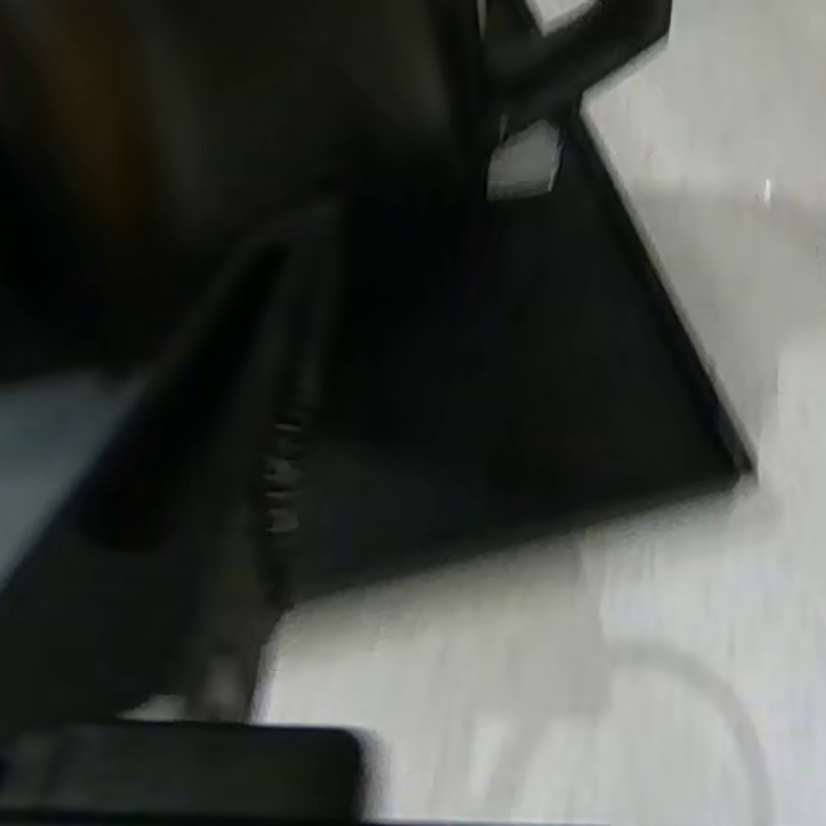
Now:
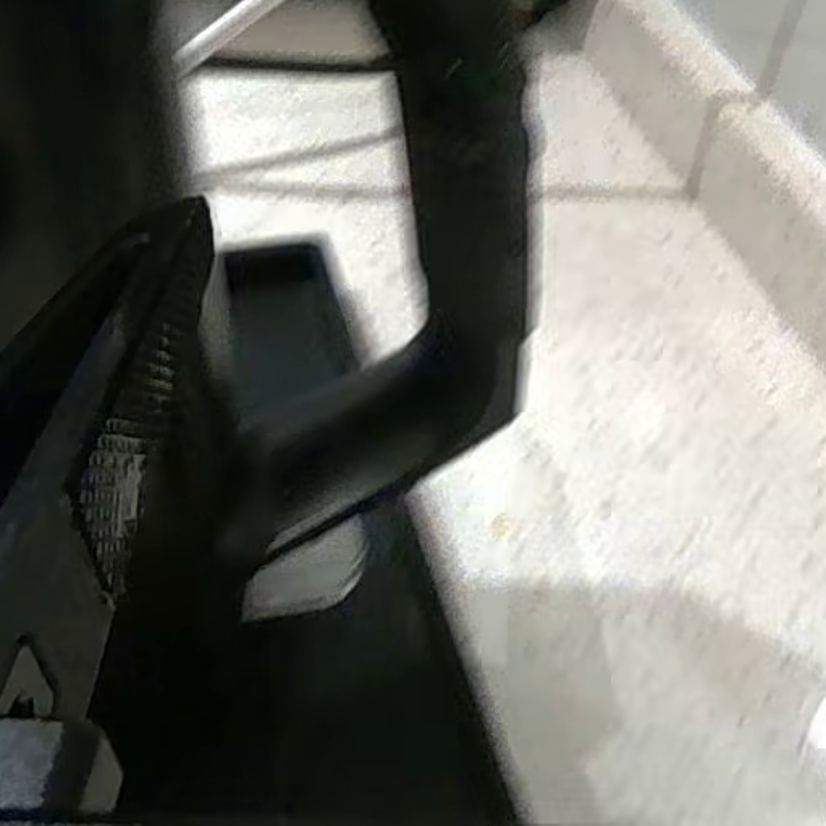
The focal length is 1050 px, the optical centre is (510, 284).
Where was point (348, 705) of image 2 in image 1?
[556, 248]
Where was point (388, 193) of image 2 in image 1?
out of view
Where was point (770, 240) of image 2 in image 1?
out of view
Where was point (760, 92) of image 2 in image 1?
out of view
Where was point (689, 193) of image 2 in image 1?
out of view
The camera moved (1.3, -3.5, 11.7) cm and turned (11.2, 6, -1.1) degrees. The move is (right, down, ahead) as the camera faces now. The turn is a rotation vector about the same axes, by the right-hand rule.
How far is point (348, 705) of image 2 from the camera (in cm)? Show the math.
Match in image 1: (556, 248)
Lens distortion: small
Corrected for the turn = (556, 248) rotated by (-11.2, -6, 1.1) degrees = (444, 455)
Parallax in y = 455 - 705 = -250 px
Pixels from centre = 455 - 284 = 171 px
Depth = (focal length × move down - pixels from centre × move ahead) / parallax = (1050 × (-3.5) - 171 × 11.7) / (-250) = (-3675 - 2000.7) / (-250) = -5675.7 / (-250) = 22.7 cm
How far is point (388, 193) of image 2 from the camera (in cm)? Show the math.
Match in image 1: out of view, so can't triangulate
Depth by eye ≈ 37.2 cm
